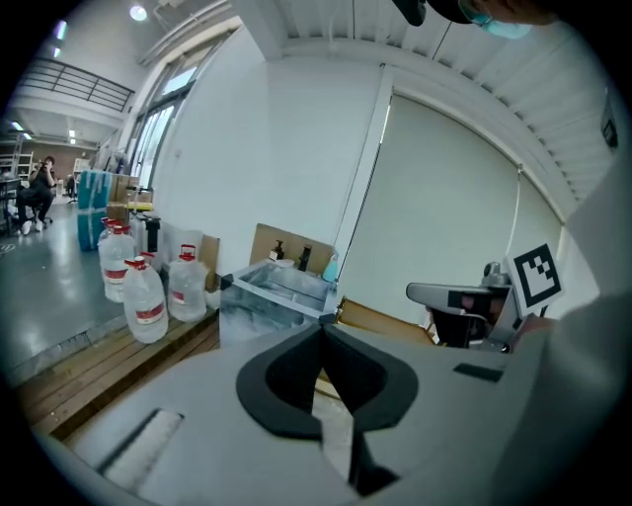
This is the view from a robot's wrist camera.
Query: From this vantage point, how far off is the grey metal trough at x=272, y=295, in centimeters?
Result: The depth is 58.2 cm.
Query: What depth would a depth sensor at the camera report for the spot at x=231, y=172, in centimeters?
Result: Around 105.6 cm.
Query: What distance is the spot at x=298, y=147 from the camera at, in centimeters?
Result: Its depth is about 95.9 cm.
